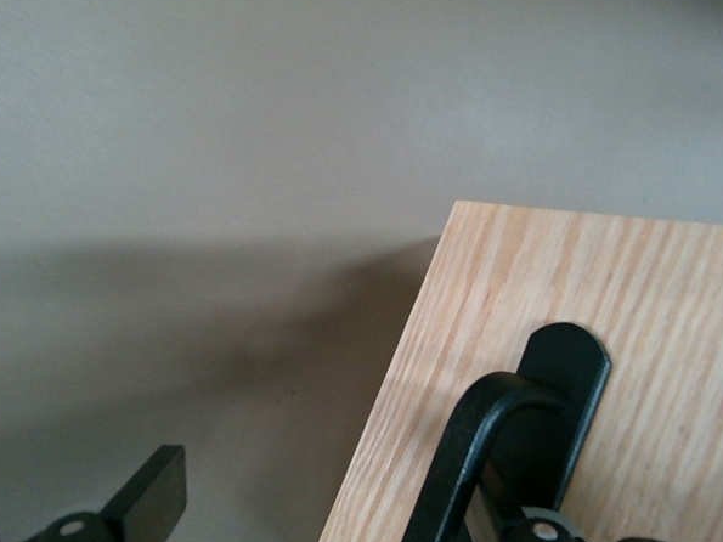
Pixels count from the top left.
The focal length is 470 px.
**Question:** When you look at this photo, can you tell me which of the two, the point at (214, 534) or the point at (400, 351), is positioned farther away from the camera that took it?
**Answer:** The point at (214, 534)

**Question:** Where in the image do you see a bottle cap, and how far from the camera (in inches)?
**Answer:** Not in frame

**Question:** Do you see a handle anywhere? Reply YES or NO.
**Answer:** YES

